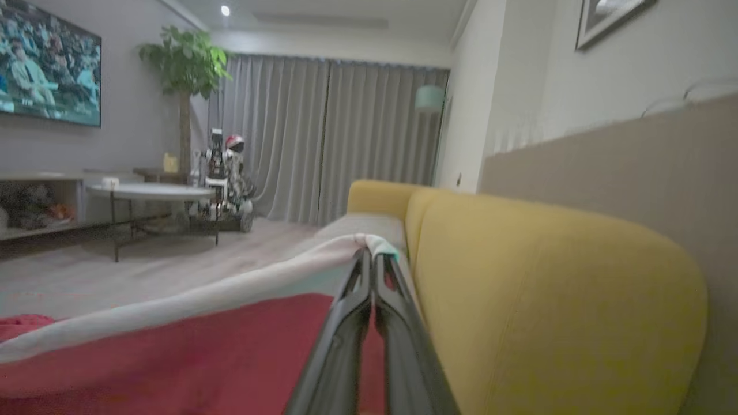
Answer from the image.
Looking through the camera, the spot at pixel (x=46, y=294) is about 1.31 m away.
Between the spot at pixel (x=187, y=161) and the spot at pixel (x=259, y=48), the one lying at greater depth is the spot at pixel (x=259, y=48).
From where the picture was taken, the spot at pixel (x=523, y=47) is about 1.55 m away.
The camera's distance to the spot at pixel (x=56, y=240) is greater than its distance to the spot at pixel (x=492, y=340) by 1.67 m.
